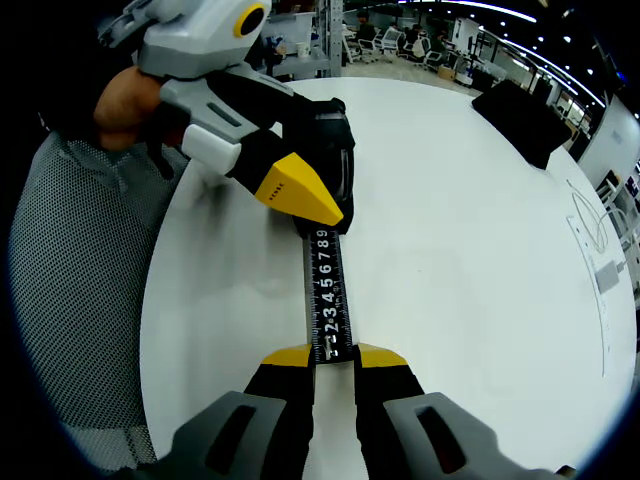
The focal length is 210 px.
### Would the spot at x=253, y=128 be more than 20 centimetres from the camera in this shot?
No

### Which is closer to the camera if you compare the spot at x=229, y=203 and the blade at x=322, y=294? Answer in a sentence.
The nearer to the camera, of the spot at x=229, y=203 and the blade at x=322, y=294, is the blade at x=322, y=294.

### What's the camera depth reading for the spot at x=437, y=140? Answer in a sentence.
The spot at x=437, y=140 appears at a camera distance of 24.1 centimetres.

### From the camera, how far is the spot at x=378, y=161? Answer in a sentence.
The z-distance from the camera to the spot at x=378, y=161 is 21.3 centimetres.

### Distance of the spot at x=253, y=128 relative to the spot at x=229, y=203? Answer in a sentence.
The direct distance between the spot at x=229, y=203 and the spot at x=253, y=128 works out to 10.4 centimetres.

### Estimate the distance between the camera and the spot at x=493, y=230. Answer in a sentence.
The spot at x=493, y=230 has a depth from the camera of 16.8 centimetres.

